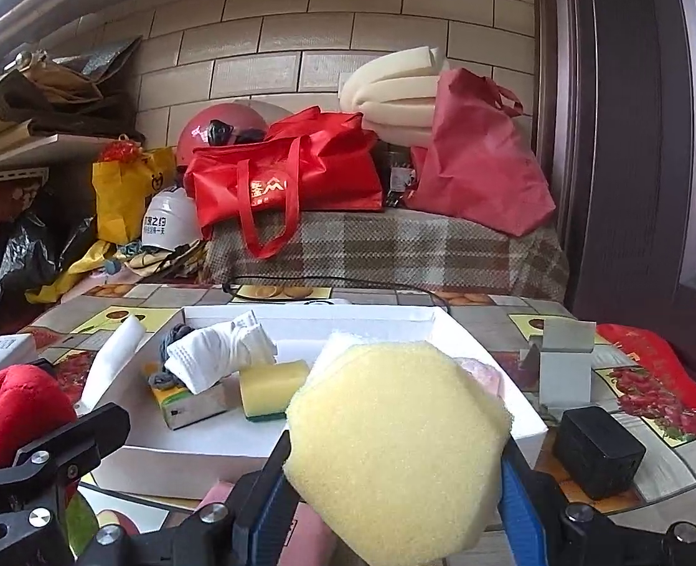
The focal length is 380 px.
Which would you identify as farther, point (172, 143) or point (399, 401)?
point (172, 143)

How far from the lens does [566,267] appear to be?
671mm

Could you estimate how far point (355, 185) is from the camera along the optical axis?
2.424 feet

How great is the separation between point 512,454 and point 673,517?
0.673 ft

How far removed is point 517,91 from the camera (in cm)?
94.0

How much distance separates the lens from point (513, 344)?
432 mm

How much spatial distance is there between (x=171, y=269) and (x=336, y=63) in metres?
0.705

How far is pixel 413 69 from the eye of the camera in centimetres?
69.9

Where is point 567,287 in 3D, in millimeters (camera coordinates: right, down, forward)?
(457, -1, 713)

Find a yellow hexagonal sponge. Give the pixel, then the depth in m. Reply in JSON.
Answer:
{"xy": [398, 464], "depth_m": 0.086}

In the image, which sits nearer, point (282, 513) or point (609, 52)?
point (282, 513)

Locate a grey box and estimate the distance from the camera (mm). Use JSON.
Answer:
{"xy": [566, 371], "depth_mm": 303}

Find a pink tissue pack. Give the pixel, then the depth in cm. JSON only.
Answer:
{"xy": [300, 545], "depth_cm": 14.3}

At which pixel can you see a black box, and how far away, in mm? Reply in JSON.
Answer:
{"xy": [599, 452], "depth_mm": 187}

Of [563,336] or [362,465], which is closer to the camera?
[362,465]

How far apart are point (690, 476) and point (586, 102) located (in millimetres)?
757

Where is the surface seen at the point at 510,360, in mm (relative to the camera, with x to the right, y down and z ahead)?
(179, 83, 390)

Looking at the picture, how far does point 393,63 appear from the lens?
70.6 centimetres

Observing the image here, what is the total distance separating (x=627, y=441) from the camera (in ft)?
0.626

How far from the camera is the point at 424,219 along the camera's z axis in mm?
716

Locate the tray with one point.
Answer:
(202, 452)

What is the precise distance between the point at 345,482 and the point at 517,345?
39.9 centimetres
